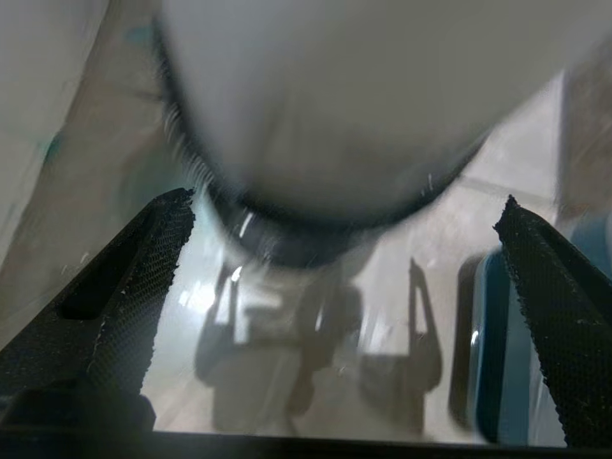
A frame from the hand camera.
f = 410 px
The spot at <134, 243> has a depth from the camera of 9.0 cm.
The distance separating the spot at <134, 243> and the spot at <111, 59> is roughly 20.8 cm.
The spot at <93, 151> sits 23.8 cm from the camera.
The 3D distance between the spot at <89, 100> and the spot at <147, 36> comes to 5.3 cm.
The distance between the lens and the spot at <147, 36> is 25.4 cm.
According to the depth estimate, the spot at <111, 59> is 24.9 cm from the camera.
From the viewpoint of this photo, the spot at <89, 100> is 24.4 cm away.
